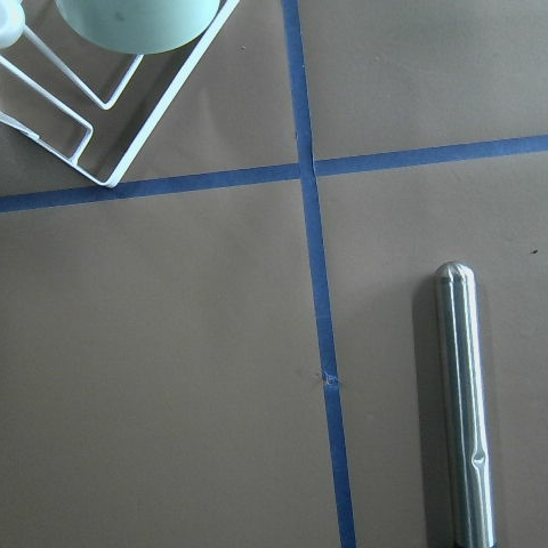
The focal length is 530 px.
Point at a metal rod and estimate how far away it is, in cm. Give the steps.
Pixel: (473, 514)
Endpoints: (447, 407), (484, 404)
Size in pixels = sqrt((484 - 447)^2 + (407 - 404)^2) = 37 px
Physical size: about 2.2 cm
Depth = focal length * physical size / size in pixels = 530 * 2.2 / 37 = 31.5 cm
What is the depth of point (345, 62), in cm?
33.0
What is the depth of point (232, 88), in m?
0.33
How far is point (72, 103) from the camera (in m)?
0.33
